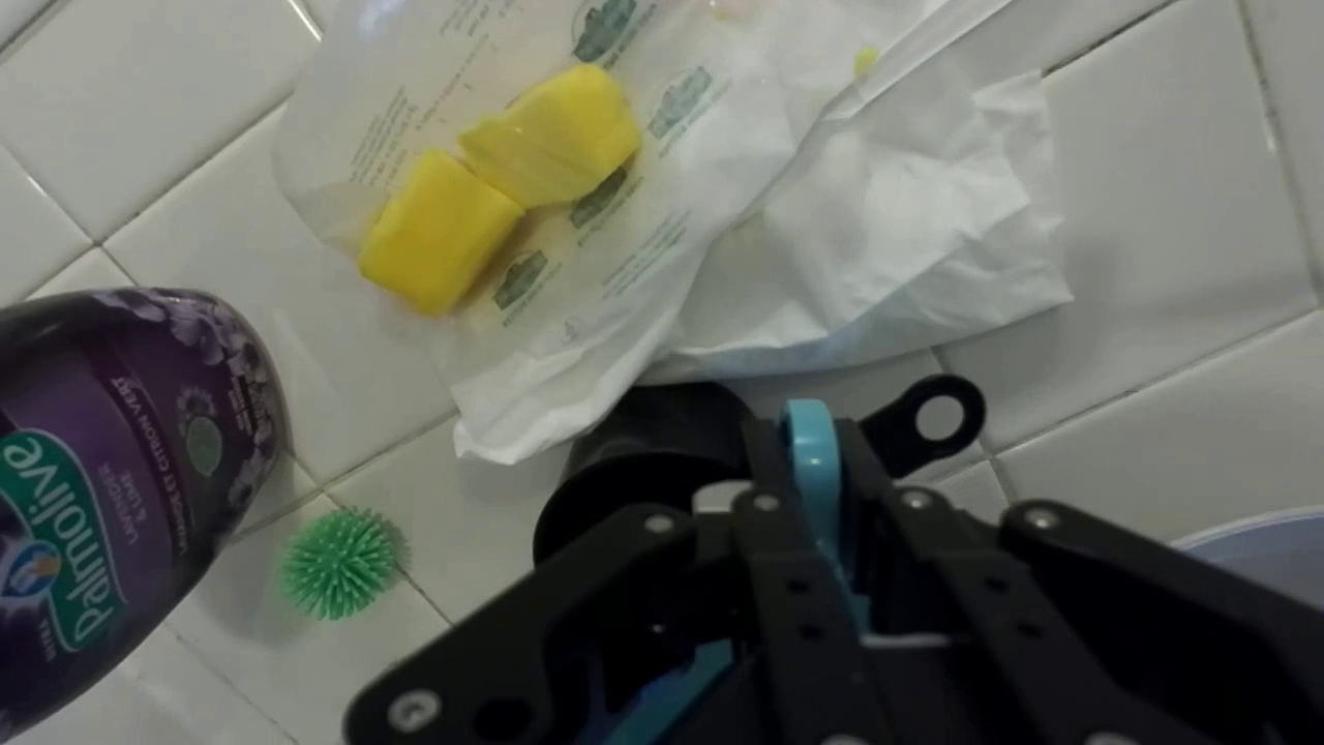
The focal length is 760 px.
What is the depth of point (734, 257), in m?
0.24
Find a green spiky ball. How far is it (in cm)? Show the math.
Location: (340, 563)
Opposite edges: (306, 523), (375, 599)
Apparent span = √((375 − 306)² + (599 − 523)²) = 103 px
Real span ≈ 3.8 cm
Distance = focal length × real span ÷ apparent span = 760 × 3.8 ÷ 103 = 28.0 cm
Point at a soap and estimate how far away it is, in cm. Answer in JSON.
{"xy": [94, 517], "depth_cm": 19.4}
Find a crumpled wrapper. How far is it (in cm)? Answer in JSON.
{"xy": [724, 186], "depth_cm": 21.4}
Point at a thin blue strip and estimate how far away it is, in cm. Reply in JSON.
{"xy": [816, 456], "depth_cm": 15.2}
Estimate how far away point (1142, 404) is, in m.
0.26
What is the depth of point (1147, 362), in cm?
25.2
